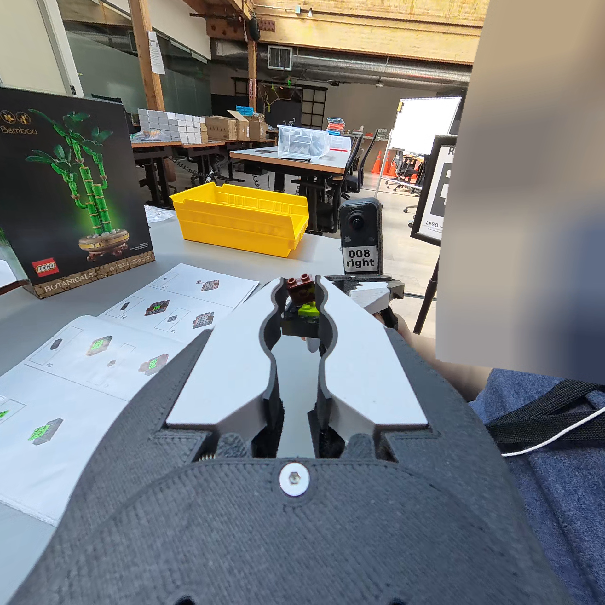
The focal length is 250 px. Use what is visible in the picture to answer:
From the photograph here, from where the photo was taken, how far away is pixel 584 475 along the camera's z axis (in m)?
0.151

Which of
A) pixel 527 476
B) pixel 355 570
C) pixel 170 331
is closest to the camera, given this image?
pixel 355 570

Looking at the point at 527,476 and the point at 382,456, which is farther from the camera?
the point at 527,476

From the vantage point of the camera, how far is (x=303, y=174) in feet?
5.503

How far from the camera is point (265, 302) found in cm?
11.1

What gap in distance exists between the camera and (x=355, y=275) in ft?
0.948

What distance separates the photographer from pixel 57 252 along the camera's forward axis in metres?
0.382

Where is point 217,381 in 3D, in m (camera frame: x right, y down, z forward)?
(-0.025, 0.023, 0.075)

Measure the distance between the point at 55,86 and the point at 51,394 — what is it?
5.688m

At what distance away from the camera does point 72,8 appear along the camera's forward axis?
12.163 ft

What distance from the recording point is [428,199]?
0.833 meters

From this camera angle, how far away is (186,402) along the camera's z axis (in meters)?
0.069

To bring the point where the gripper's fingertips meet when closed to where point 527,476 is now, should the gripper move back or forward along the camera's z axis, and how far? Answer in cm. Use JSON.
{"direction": "forward", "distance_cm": 2.2}

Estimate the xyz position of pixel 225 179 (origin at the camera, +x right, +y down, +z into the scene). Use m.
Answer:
(-1.460, -2.348, 4.831)

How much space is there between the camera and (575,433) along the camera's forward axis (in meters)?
0.161

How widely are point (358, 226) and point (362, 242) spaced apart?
18mm

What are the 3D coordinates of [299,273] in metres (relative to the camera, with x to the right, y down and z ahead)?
(-0.007, -0.065, 0.558)

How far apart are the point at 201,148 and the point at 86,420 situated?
379.2 cm

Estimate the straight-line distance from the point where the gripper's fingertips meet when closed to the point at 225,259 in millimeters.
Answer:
461

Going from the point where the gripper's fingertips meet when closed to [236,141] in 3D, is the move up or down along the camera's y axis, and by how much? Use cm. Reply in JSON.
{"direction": "up", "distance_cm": 263.3}

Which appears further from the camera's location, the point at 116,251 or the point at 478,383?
the point at 116,251

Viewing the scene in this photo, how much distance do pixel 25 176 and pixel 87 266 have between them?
14.2 cm

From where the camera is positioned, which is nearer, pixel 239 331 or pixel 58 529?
pixel 58 529

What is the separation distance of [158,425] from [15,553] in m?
0.240

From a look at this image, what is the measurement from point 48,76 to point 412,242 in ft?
17.970

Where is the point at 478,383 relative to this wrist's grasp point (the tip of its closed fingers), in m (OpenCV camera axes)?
(0.226, 0.118, 0.172)

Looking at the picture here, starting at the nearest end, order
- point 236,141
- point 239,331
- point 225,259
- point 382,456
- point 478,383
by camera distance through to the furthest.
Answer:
point 382,456, point 239,331, point 478,383, point 225,259, point 236,141
